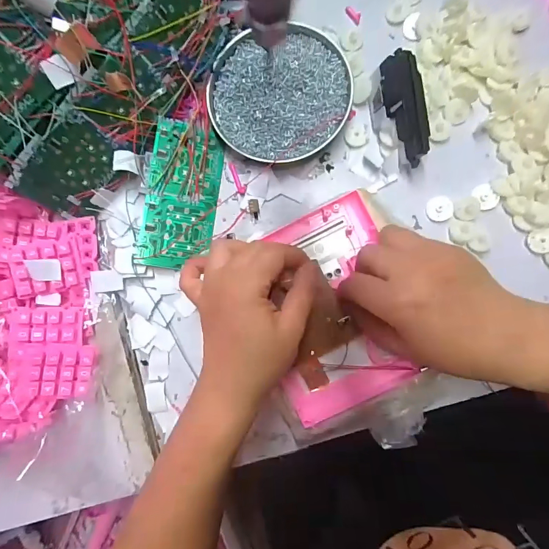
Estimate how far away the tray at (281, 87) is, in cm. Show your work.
Edges: (206, 93), (353, 93)
Actual size ≈ 14.2 cm
Apparent size = 353 − 206 = 147 px
Focal length ≈ 360 px
Depth = focal length × actual size ÷ apparent size = 360 × 14.2 ÷ 147 = 34.8 cm
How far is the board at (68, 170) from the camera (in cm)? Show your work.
Edges: (88, 121), (39, 203)
Actual size ≈ 8.8 cm
Apparent size = √((88 − 39)² + (203 − 121)²) = 96 px
Depth = focal length × actual size ÷ apparent size = 360 × 8.8 ÷ 96 = 33.0 cm
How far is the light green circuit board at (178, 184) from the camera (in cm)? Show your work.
Edges: (187, 122), (164, 268)
Actual size ≈ 14.6 cm
Apparent size = √((187 − 164)² + (268 − 122)²) = 148 px
Depth = focal length × actual size ÷ apparent size = 360 × 14.6 ÷ 148 = 35.5 cm
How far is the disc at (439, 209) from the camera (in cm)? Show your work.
Edges: (425, 209), (453, 209)
Actual size ≈ 2.7 cm
Apparent size = 453 − 425 = 28 px
Depth = focal length × actual size ÷ apparent size = 360 × 2.7 ÷ 28 = 34.7 cm
